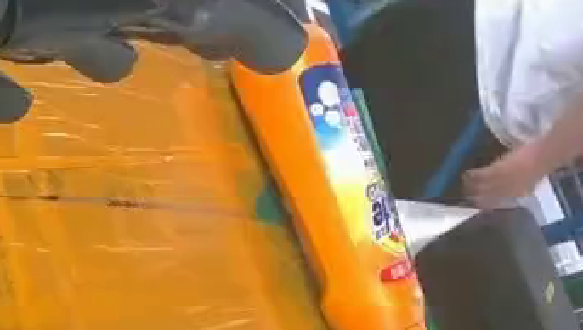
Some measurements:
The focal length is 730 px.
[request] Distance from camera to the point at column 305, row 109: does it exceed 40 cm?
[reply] Yes
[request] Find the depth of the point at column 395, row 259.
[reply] About 57.1 cm
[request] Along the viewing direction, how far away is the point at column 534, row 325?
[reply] About 82.0 cm
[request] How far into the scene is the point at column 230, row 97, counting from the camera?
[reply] About 60.3 cm
